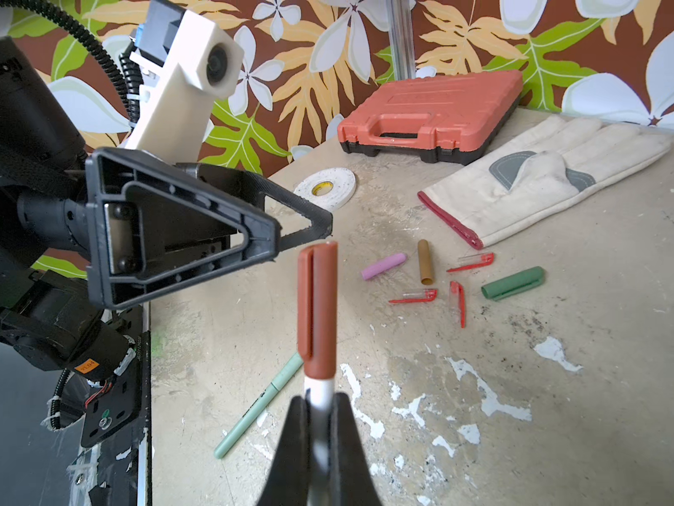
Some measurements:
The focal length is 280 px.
Can you tell how much farther the camera is from point (546, 89) than from point (268, 223)?
a: 27.5 inches b: 85.0 inches c: 15.6 inches d: 48.3 inches
c

From the camera's viewpoint, is point (12, 135) closer in than point (568, 369)?
a: No b: Yes
b

How far is point (72, 220) from where the picture was taken?
a: 3.3 inches b: 6.4 inches c: 1.7 inches
b

how far away is point (534, 475) from the camera in this shot
a: 8.4 inches b: 16.9 inches c: 2.0 inches d: 4.1 inches
a

how far is point (627, 383) from point (72, 220) in real life
a: 8.1 inches b: 15.9 inches
b

What's the camera depth reading for point (627, 383)?
a: 14.9 inches b: 9.2 inches
b

